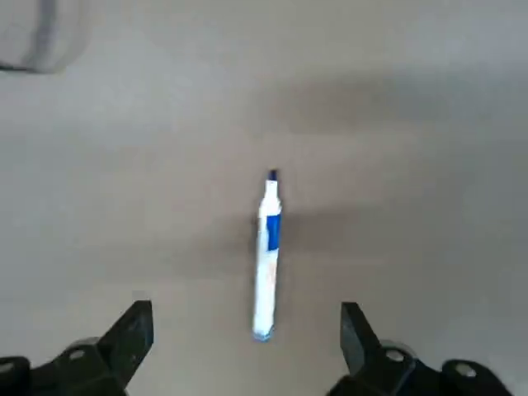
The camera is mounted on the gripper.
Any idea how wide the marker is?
Approximately 1.7 centimetres.
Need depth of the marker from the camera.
Approximately 23.9 centimetres.
